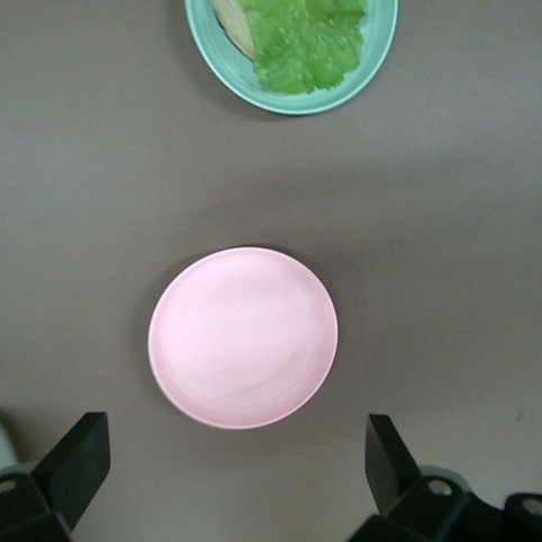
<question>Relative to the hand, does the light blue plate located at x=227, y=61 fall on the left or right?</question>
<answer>left</answer>
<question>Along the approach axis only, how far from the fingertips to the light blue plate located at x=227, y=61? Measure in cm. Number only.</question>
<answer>26.7</answer>
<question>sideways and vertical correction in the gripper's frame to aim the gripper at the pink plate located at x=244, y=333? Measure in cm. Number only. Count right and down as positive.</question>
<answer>[-1.2, 2.8]</answer>
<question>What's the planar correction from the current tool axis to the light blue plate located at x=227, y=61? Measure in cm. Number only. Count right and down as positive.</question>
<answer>[-2.5, -24.1]</answer>
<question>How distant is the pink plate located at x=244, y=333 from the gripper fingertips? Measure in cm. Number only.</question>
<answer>31.4</answer>
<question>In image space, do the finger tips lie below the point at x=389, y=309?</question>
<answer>yes</answer>
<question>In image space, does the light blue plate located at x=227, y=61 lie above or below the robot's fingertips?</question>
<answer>above</answer>
